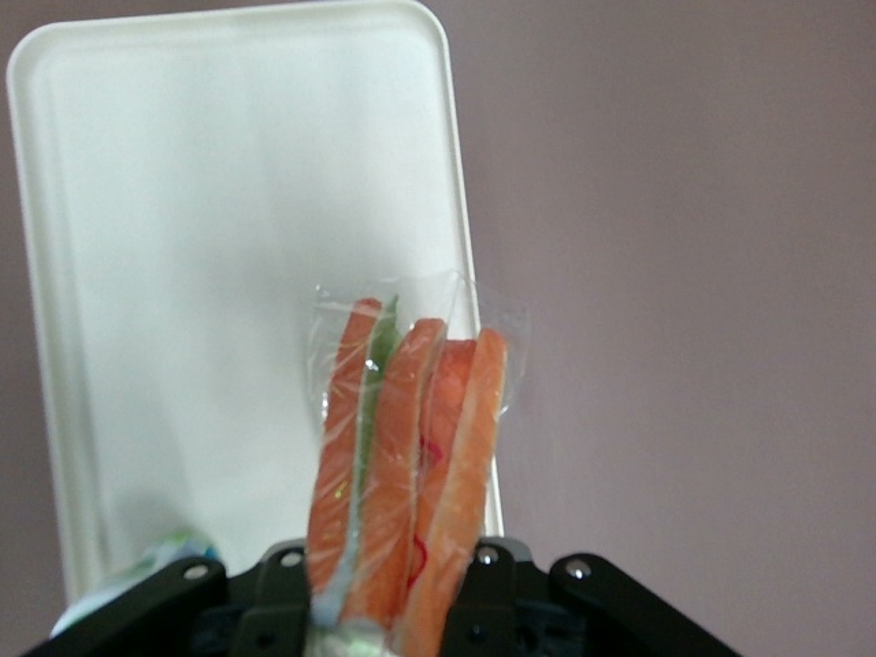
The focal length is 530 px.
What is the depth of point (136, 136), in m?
0.325
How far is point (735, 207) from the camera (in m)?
0.351
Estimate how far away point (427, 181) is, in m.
0.336
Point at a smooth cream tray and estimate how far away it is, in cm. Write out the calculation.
Pixel: (205, 179)
Edge pixels: (35, 315), (472, 264)
Span in pixels = √((472 − 35)² + (315 − 264)²) = 440 px
True span ≈ 27.1 cm
Distance = focal length × true span / span in pixels = 530 × 27.1 / 440 = 32.6 cm
